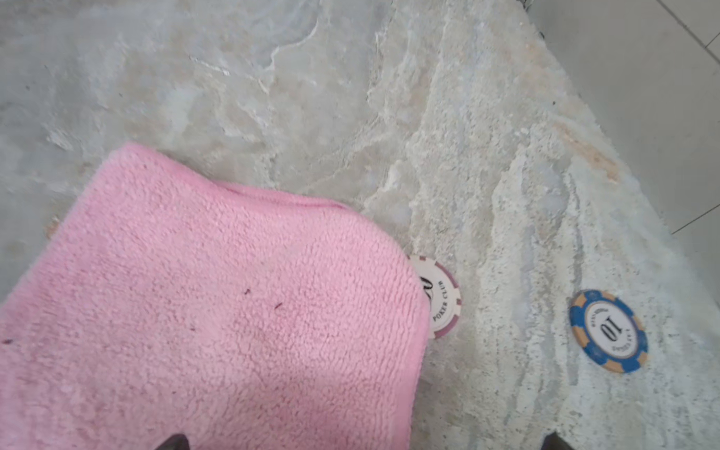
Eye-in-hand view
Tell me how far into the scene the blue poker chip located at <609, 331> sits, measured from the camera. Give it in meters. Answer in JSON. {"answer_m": 0.190}
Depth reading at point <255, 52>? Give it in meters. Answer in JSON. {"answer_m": 0.266}
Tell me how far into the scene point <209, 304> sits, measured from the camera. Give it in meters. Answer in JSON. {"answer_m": 0.131}
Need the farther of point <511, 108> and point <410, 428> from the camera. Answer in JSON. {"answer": "point <511, 108>"}
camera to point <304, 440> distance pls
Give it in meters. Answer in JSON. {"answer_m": 0.118}
